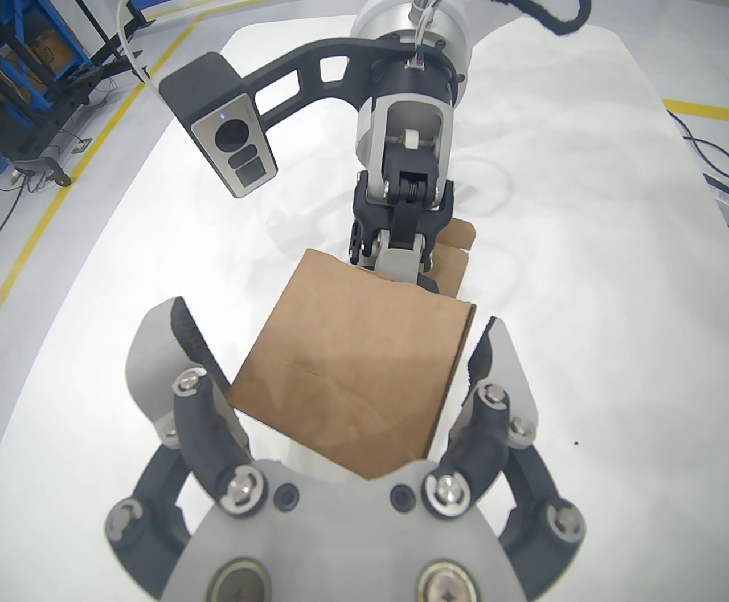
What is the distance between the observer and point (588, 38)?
33.0 centimetres

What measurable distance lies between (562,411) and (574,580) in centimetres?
9.0

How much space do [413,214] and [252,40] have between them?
511 millimetres

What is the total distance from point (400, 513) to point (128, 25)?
4022 mm

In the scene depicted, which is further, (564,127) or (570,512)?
(564,127)

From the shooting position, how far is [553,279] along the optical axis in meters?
0.199

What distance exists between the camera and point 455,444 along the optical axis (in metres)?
0.074

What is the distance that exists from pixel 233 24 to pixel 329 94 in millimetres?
2817

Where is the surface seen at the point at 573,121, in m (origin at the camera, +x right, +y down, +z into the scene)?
(0.234, -0.192, 0.264)

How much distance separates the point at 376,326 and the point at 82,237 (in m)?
1.687

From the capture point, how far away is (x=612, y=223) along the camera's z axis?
212 millimetres

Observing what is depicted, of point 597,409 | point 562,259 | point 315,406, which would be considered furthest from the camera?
point 562,259

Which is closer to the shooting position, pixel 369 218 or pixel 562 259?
pixel 369 218

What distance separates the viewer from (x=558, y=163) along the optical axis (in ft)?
0.798

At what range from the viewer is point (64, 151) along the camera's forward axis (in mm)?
1563

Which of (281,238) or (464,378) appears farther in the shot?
(281,238)

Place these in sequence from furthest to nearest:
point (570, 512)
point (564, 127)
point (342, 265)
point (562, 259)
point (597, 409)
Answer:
1. point (564, 127)
2. point (562, 259)
3. point (597, 409)
4. point (342, 265)
5. point (570, 512)

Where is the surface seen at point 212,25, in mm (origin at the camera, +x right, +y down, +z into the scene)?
(-1095, -2260, 2010)

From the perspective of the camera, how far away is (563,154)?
0.810 feet

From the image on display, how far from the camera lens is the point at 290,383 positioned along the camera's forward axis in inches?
4.12

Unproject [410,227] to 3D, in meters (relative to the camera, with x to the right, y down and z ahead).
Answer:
(0.028, -0.035, 0.123)

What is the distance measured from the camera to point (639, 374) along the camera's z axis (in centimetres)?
16.6

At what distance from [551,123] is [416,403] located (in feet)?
1.097
